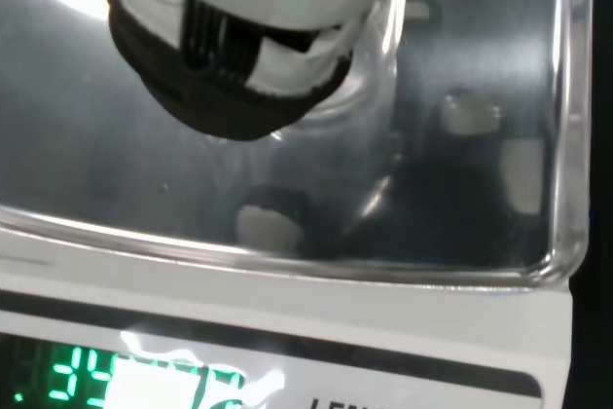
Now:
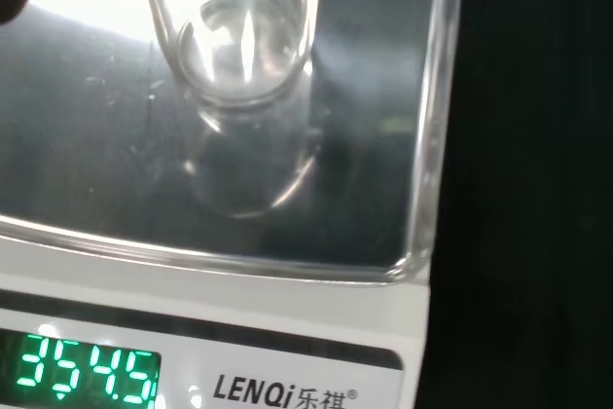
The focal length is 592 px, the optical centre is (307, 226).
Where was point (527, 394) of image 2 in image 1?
out of view
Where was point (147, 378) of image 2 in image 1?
[229, 399]
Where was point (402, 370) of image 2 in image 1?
[541, 398]
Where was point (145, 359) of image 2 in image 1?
[226, 378]
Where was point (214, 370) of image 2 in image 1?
[306, 393]
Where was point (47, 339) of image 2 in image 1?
[119, 355]
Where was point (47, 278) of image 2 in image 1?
[118, 286]
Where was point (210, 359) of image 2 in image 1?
[301, 381]
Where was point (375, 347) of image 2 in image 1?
[505, 369]
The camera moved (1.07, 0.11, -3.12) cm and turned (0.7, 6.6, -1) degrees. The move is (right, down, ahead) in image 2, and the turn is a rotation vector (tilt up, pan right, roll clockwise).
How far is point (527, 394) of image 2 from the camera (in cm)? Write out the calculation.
Match in image 1: out of view, so can't triangulate
Depth by eye ≈ 24.6 cm
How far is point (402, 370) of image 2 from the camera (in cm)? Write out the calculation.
Match in image 1: (541, 398)
Lens distortion: small
Corrected for the turn = (541, 398) rotated by (-0.7, -6.6, 1) degrees = (463, 403)
Disparity in x = 463 − 402 = 61 px
Pixels from centre = 463 − 307 = 156 px
Depth = (focal length × move right − pixels from centre × move ahead) ÷ disparity = (592 × 1.07 − 156 × (-3.12)) ÷ 61 = (633.44 − (-486.72)) ÷ 61 = 1120.16 ÷ 61 = 18.4 cm
